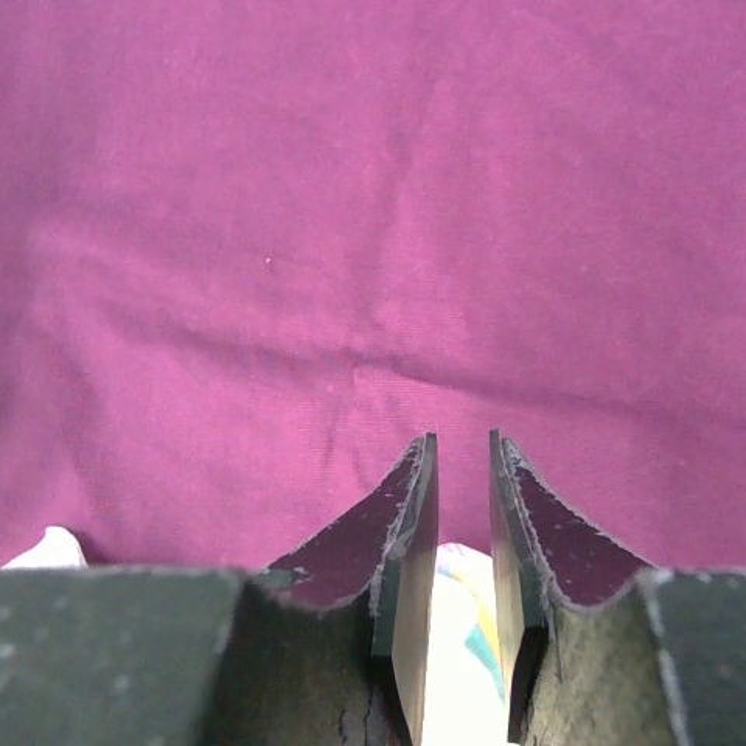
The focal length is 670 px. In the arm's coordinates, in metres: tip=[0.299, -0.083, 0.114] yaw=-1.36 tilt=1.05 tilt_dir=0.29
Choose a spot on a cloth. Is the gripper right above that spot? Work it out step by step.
Cloth: pixel (707, 240)
Spot straight below the gripper: (507, 463)
Offset right in the image ≈ 0.077 m
Offset up in the image ≈ 0.083 m
Image right, in the arm's axes = (cos(yaw), sin(yaw)) = (cos(-1.36), sin(-1.36)) = (0.209, -0.978)
Image up, in the arm's axes = (-sin(yaw), cos(yaw)) = (0.978, 0.209)
Move = offset right × image right + offset up × image up = 0.077 × (0.209, -0.978) + 0.083 × (0.978, 0.209) = (0.097, -0.058) m
Target = tip + move = (0.299, -0.083) + (0.097, -0.058) = (0.396, -0.141) m
Length of the move = √(0.097² + (-0.058)²) = 0.113 m
Lined up (within 0.02 m)? 0.113 ≥ 0.02, so no
